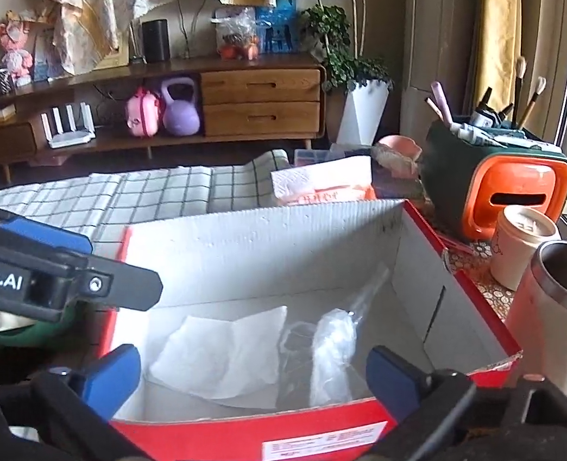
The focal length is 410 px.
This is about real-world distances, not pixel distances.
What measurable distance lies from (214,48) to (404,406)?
6.302ft

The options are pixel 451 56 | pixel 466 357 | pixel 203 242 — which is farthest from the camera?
pixel 451 56

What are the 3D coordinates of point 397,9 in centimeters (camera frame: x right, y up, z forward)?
(51.3, 97.4, 154.5)

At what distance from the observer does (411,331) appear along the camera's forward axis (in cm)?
36.9

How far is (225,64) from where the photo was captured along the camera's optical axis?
156.2 centimetres

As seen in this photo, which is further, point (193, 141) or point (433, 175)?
point (193, 141)

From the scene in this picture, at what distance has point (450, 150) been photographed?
47.0cm

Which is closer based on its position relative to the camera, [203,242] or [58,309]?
[58,309]

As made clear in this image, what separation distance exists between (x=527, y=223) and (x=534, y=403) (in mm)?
390

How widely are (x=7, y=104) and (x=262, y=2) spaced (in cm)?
128.5

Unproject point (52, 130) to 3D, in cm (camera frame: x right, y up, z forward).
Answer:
(-110.3, 49.9, 168.6)

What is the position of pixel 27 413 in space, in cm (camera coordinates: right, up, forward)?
(-6.5, -4.6, 8.0)

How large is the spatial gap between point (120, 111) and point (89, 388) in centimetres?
196.6

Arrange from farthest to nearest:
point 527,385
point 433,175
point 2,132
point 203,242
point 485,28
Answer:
1. point 2,132
2. point 485,28
3. point 433,175
4. point 203,242
5. point 527,385

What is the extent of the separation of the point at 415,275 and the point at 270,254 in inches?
5.48

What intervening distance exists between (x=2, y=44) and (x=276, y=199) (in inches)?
76.80

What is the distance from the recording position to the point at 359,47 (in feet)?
5.331

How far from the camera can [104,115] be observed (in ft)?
5.940

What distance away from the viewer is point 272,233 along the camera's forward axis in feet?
1.234

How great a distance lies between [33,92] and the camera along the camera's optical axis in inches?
59.61

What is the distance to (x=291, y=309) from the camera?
39.6 cm

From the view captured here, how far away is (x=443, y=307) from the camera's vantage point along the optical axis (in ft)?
1.027

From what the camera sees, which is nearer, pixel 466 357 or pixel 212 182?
pixel 466 357
